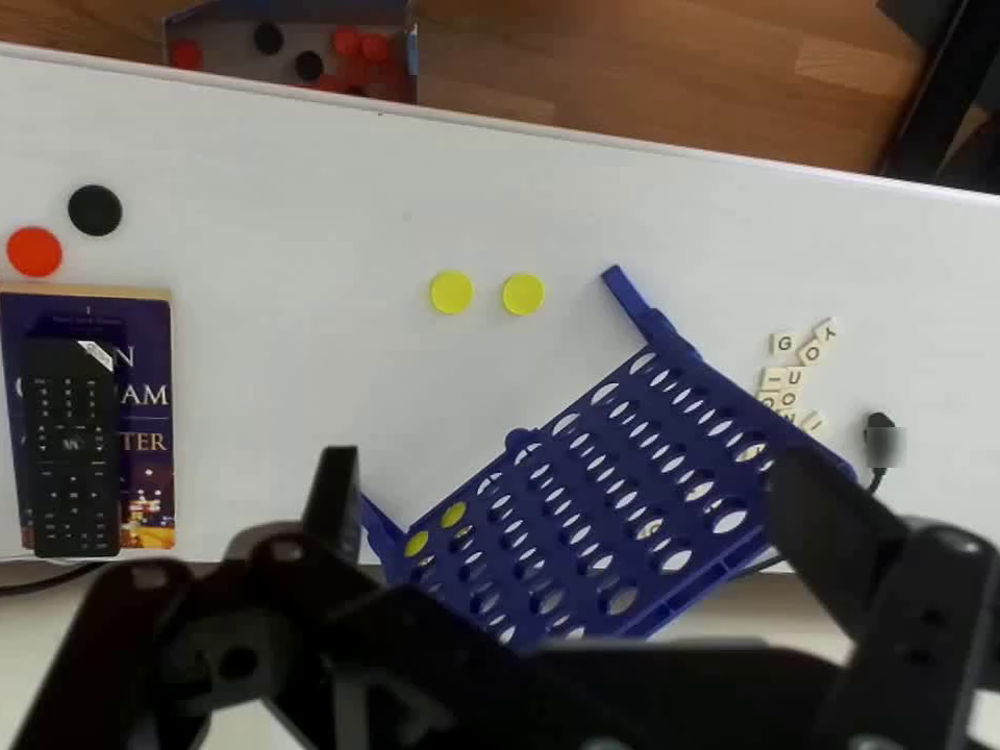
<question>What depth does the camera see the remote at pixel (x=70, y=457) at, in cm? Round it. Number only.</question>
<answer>53</answer>
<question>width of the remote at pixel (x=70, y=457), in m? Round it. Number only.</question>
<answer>0.06</answer>
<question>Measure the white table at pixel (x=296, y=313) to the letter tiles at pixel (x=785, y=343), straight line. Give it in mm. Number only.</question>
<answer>390</answer>
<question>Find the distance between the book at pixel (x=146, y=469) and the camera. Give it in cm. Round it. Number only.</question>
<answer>57</answer>
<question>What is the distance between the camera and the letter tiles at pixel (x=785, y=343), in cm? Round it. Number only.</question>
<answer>62</answer>
